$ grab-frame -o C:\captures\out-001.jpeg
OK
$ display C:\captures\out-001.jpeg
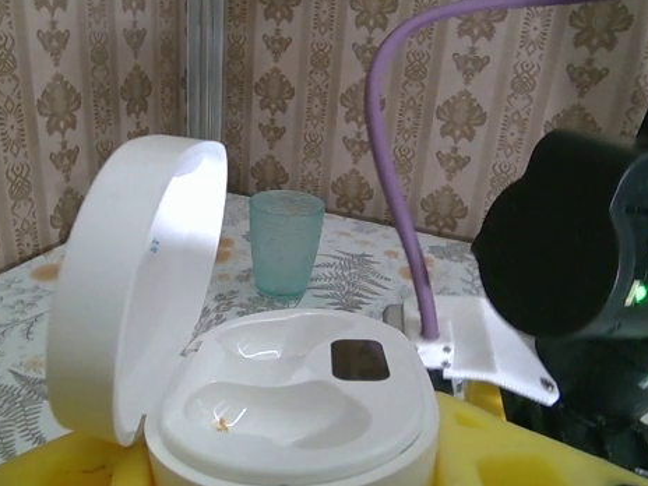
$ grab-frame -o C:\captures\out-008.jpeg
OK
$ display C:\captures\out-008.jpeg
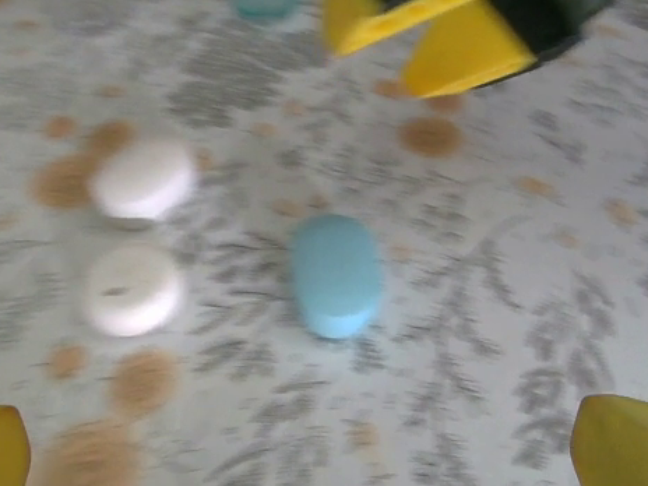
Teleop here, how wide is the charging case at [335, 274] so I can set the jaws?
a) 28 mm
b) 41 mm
b) 41 mm

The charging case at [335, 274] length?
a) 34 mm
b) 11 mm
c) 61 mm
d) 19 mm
c) 61 mm

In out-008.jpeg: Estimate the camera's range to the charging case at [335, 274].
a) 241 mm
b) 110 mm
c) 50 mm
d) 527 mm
a) 241 mm

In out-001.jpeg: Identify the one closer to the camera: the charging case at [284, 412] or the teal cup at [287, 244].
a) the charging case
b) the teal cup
a) the charging case

